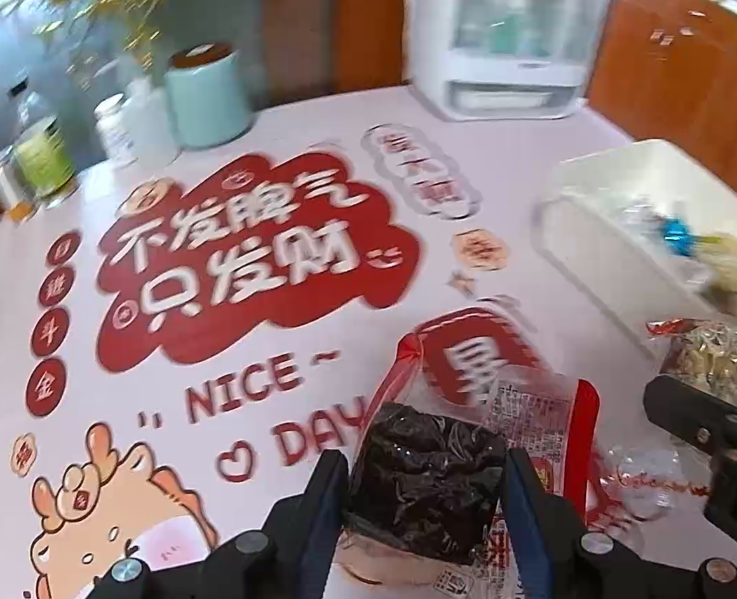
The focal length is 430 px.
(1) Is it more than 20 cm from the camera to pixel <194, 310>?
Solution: yes
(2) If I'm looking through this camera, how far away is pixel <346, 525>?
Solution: 10.8 cm or so.
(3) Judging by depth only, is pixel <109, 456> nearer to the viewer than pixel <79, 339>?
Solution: yes
